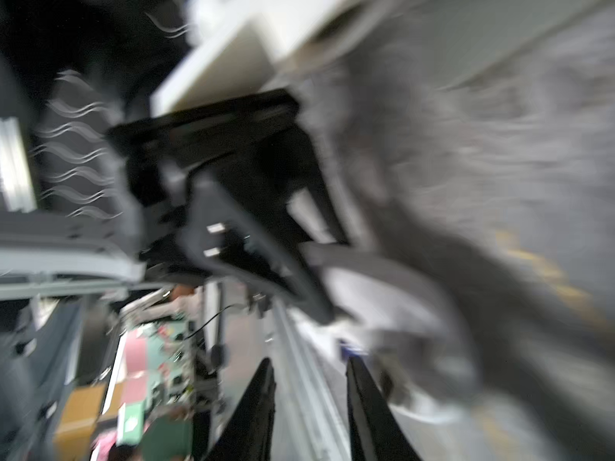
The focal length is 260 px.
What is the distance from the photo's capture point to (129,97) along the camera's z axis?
0.408 feet

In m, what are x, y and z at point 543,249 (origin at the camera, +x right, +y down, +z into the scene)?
(0.075, 0.006, 0.081)

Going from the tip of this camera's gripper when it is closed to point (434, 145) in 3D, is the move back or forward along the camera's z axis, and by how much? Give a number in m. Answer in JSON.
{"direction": "forward", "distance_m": 0.020}

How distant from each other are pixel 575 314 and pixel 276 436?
1.001 feet

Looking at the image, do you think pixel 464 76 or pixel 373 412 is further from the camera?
pixel 464 76

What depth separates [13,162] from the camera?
0.48 meters

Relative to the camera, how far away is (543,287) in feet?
0.26

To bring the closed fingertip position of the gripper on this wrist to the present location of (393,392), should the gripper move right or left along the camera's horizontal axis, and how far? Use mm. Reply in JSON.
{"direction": "right", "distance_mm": 31}

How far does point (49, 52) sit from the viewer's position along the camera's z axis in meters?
0.13

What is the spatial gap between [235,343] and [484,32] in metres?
0.53

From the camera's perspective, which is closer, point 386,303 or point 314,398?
point 386,303

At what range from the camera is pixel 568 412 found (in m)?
0.07

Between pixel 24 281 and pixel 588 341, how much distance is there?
42.8cm

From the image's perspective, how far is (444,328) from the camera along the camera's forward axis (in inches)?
3.58

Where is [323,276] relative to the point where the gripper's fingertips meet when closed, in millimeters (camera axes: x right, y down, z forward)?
(5, -30, 19)

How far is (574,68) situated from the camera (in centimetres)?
7.4

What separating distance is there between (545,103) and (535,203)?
0.097 feet

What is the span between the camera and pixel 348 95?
0.18 metres

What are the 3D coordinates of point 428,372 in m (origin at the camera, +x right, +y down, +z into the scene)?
(0.045, 0.049, 0.096)

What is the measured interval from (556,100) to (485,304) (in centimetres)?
6.7

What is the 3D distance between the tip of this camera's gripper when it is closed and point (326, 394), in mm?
125

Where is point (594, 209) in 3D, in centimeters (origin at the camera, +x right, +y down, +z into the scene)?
(8.0, -0.6, 7.0)

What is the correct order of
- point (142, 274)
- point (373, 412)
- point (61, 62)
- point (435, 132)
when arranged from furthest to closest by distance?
1. point (142, 274)
2. point (61, 62)
3. point (435, 132)
4. point (373, 412)

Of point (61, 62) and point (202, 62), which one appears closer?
point (202, 62)

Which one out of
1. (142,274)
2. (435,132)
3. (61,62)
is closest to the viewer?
(435,132)

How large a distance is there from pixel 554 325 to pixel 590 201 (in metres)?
0.04

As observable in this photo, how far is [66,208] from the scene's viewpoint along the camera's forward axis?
0.55 m
